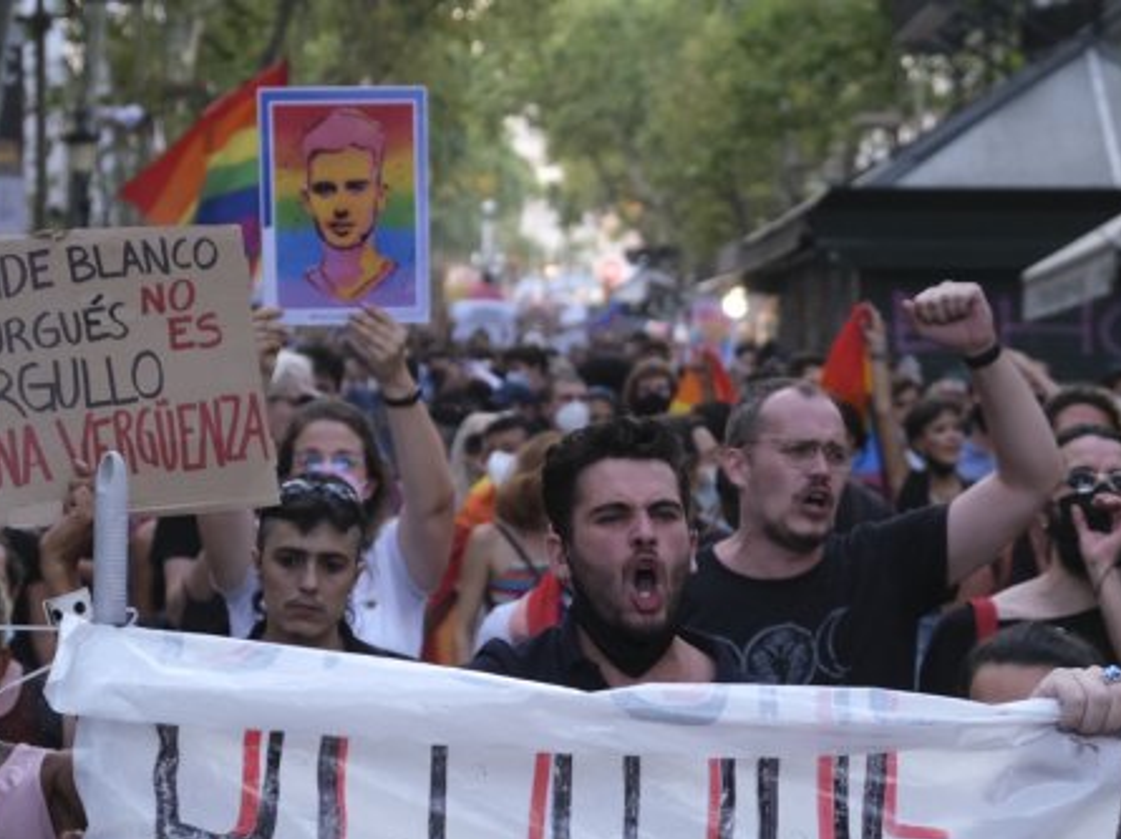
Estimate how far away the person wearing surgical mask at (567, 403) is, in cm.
1592.6
